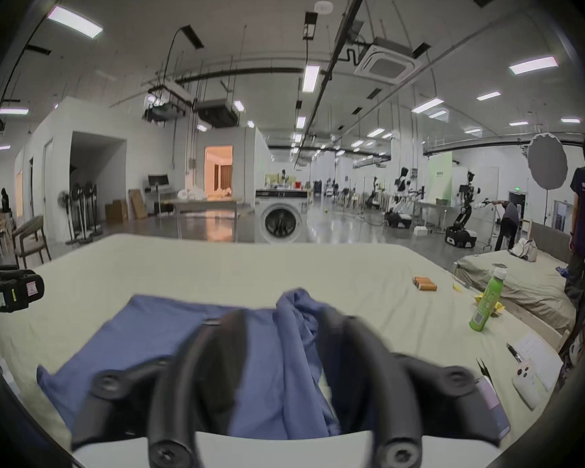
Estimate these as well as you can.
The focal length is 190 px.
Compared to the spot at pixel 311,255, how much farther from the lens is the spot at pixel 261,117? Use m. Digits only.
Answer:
7.05
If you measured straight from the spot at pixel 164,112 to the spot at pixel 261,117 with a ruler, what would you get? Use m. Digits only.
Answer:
4.83
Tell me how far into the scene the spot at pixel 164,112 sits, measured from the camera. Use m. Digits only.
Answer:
4.20
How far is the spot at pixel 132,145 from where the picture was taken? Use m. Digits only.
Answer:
3.72
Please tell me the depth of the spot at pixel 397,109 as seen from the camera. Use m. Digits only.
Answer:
5.36
